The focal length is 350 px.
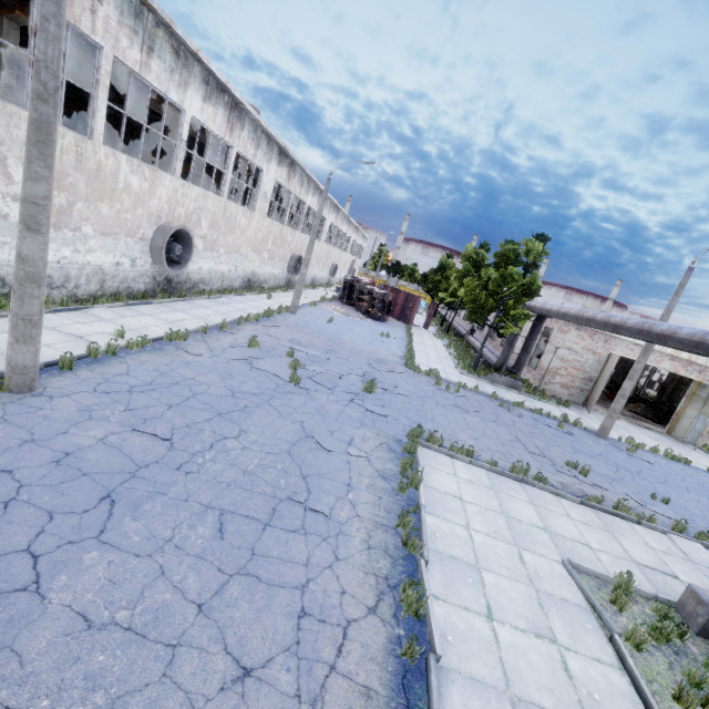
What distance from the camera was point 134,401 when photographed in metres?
7.87

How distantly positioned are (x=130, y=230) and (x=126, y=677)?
14.7 meters

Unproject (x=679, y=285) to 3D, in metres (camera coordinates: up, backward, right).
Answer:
(3.07, -15.74, 14.44)

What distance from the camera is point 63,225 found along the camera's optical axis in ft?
37.0

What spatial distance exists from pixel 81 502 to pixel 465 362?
21.7 m

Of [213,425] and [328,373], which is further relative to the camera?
[328,373]

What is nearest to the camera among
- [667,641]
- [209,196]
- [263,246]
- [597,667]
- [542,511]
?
[597,667]

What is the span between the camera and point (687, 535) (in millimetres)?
10078

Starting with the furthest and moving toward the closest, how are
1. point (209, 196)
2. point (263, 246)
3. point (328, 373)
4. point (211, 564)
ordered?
point (263, 246), point (209, 196), point (328, 373), point (211, 564)

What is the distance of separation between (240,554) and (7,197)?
448 inches

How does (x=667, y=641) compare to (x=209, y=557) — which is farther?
(x=667, y=641)

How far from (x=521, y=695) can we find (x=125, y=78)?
22067 millimetres

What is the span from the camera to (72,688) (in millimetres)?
3197

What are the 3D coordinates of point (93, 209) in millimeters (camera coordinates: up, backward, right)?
(4929, -12086, -8894)

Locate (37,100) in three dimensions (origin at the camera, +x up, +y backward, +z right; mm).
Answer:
(4054, -5652, -5061)

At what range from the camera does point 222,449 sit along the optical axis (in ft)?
23.7

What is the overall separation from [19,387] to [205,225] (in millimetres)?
13837

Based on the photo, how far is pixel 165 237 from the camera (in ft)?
49.4

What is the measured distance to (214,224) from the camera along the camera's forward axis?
1922 cm

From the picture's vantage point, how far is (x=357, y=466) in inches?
320

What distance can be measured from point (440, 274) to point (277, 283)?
29.1m

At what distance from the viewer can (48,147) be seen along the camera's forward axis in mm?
5914

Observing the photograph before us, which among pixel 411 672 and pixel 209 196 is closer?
pixel 411 672
